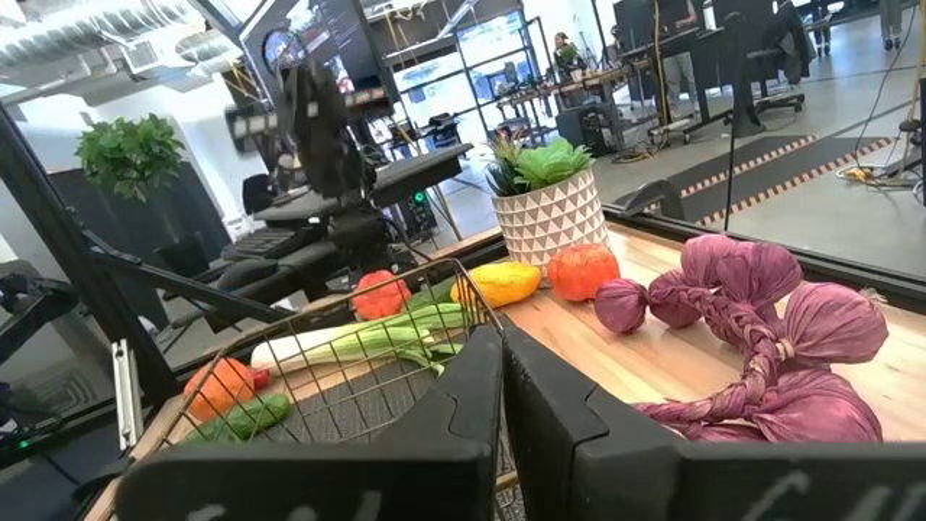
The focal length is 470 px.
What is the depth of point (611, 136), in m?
3.382
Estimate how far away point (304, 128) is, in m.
0.528
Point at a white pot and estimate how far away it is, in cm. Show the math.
Location: (551, 217)
Edges: (505, 237), (600, 208)
Span in the image = √((600 - 505)² + (237 - 208)²) = 99 px
True span ≈ 12.3 cm
Depth = focal length × true span / span in the image = 470 × 12.3 / 99 = 58.4 cm
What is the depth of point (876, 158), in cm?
222.7
